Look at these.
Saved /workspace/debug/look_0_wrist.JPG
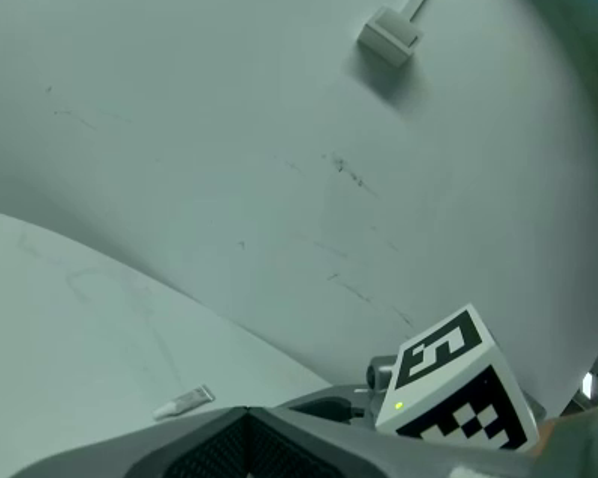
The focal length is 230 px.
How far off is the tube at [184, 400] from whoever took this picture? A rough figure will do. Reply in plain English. 15 centimeters or so.
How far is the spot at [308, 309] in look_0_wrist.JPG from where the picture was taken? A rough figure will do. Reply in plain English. It's about 38 centimeters away.
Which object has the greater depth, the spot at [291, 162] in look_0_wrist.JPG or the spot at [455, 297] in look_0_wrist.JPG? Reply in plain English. That's the spot at [455, 297] in look_0_wrist.JPG.
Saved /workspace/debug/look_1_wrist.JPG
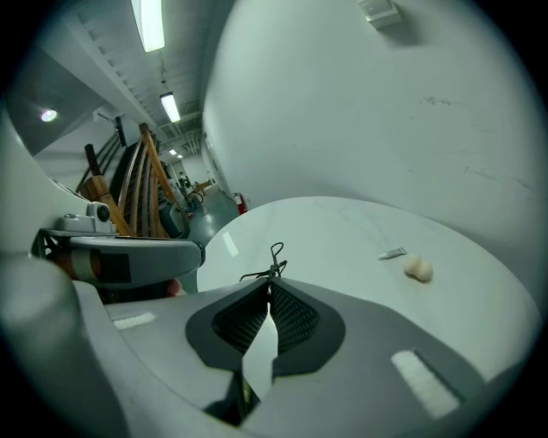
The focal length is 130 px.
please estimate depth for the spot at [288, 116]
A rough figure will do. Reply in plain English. Estimated at 53 centimeters.
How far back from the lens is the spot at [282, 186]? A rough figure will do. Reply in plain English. Estimated at 87 centimeters.
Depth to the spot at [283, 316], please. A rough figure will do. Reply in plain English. I'd say 8 centimeters.
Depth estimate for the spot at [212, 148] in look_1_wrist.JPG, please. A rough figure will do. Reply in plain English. 254 centimeters from the camera.
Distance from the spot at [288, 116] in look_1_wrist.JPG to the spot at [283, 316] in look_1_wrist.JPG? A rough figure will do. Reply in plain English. Close to 72 centimeters.
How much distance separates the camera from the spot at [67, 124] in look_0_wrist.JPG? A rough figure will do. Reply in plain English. 28 centimeters from the camera.
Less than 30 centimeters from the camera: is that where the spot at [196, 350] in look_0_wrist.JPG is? Yes.
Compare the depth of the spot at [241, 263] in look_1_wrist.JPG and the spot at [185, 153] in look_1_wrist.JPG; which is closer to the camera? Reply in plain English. The spot at [241, 263] in look_1_wrist.JPG is nearer.
